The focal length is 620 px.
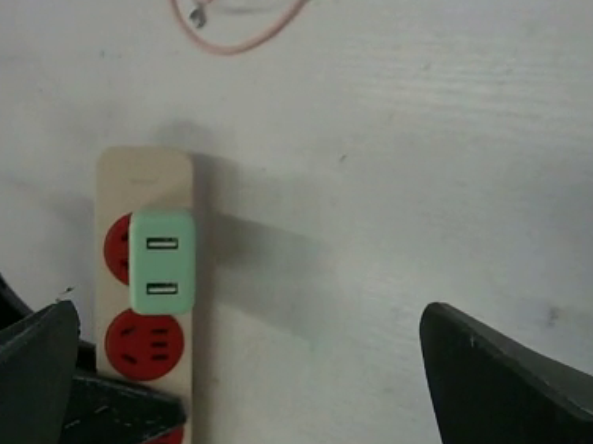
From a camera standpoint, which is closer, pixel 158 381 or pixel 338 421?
pixel 338 421

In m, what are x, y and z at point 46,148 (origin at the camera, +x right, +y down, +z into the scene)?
(-0.171, -0.050, 0.415)

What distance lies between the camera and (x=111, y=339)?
0.917 feet

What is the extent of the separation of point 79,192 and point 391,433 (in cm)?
24.9

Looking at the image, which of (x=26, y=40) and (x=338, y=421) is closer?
(x=338, y=421)

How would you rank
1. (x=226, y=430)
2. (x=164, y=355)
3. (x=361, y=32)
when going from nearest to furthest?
1. (x=361, y=32)
2. (x=164, y=355)
3. (x=226, y=430)

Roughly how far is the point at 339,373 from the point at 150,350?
0.290ft

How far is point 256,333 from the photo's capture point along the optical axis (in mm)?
296

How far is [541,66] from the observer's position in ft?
0.693

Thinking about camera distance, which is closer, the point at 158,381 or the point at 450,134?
the point at 450,134

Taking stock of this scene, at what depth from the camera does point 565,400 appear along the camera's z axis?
8.8 centimetres

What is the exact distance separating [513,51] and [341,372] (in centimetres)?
14.2

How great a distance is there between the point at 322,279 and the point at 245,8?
0.133 m

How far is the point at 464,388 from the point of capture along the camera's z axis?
12.1 centimetres

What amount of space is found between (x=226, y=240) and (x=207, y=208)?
0.067 ft

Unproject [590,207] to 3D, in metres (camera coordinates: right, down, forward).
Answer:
(0.093, -0.005, 0.203)

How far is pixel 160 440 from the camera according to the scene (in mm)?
289

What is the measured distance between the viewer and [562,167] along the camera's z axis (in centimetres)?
20.8

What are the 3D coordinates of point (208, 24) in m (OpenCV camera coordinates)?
(-0.044, -0.099, 0.311)

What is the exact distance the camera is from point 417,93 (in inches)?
9.45

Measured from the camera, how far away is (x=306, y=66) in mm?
272

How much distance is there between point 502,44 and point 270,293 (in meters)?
0.144

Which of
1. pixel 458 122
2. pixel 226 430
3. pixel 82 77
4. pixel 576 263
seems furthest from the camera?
pixel 82 77
